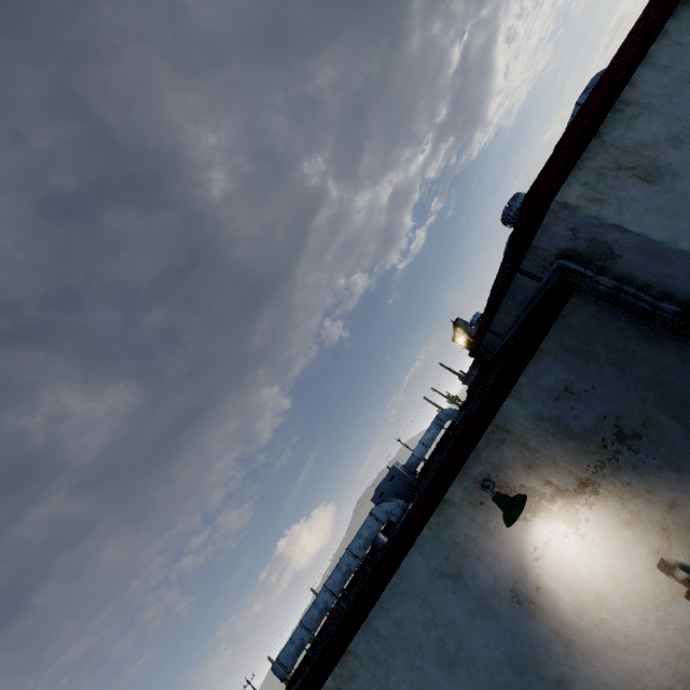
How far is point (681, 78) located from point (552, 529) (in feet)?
17.0

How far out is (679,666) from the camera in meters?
3.86

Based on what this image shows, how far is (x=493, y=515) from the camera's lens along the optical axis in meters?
4.63

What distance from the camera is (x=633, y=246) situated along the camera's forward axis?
3527 mm

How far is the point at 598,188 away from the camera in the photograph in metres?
3.51

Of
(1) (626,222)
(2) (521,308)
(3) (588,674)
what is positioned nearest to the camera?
(1) (626,222)

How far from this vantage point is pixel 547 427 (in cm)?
464

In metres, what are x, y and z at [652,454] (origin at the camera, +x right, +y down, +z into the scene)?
(3.81, 1.36, 4.27)

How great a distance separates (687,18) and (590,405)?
4.30 metres

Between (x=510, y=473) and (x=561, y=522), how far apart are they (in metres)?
0.79

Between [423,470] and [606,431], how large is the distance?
893cm

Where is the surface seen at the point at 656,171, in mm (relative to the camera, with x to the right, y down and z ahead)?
(3053, -1699, 3387)

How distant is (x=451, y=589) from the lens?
15.1ft

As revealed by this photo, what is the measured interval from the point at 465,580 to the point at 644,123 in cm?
567

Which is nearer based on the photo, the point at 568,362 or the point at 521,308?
the point at 568,362

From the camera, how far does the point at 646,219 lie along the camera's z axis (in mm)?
3336

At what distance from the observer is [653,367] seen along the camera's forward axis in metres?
4.43

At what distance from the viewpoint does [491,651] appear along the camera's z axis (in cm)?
437

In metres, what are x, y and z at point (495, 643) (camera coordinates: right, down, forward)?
(1.91, 3.78, 4.37)

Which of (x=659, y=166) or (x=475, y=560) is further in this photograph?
(x=475, y=560)

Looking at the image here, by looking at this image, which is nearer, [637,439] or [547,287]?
[637,439]

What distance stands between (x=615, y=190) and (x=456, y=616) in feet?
17.7

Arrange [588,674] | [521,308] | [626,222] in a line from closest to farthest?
[626,222]
[588,674]
[521,308]
